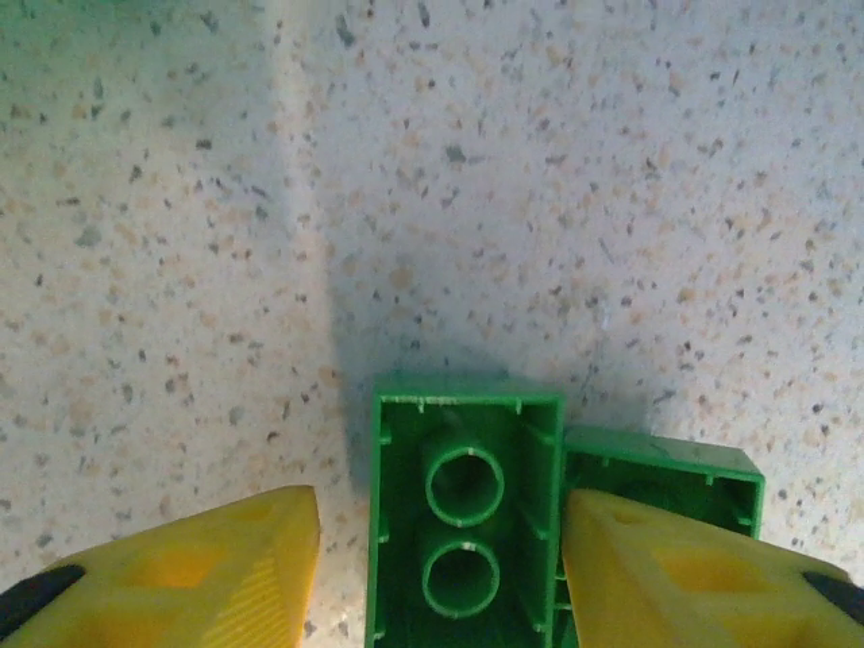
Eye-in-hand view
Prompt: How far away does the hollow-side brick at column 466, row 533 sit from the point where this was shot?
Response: roughly 90 mm

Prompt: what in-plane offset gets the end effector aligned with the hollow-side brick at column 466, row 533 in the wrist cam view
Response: right: 5 mm, down: 0 mm

